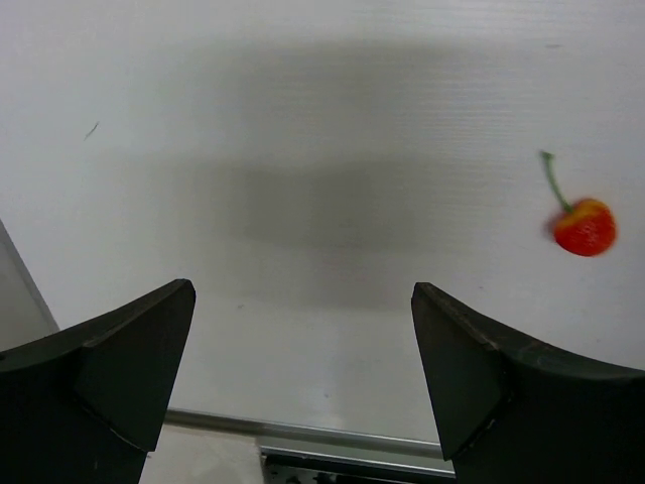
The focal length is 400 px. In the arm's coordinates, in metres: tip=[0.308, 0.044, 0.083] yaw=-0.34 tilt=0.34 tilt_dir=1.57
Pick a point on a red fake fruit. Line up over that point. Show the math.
Red fake fruit: pixel (586, 231)
Going straight down, the gripper lands at: (322, 201)
Offset right in the image ~ 0.127 m
Offset up in the image ~ 0.000 m
Image right, in the arm's axes = (cos(yaw), sin(yaw)) = (cos(-0.34), sin(-0.34)) = (0.943, -0.333)
Image up, in the arm's axes = (-sin(yaw), cos(yaw)) = (0.333, 0.943)
Move = offset right * image right + offset up * image up = 0.127 * (0.943, -0.333) + 0.000 * (0.333, 0.943) = (0.120, -0.042) m
New position = tip + move = (0.308, 0.044) + (0.120, -0.042) = (0.428, 0.002) m
Distance to move = sqrt(0.120**2 + (-0.042)**2) = 0.127 m
Lined up before the move (within 0.02 m)? 0.127 >= 0.02, so no
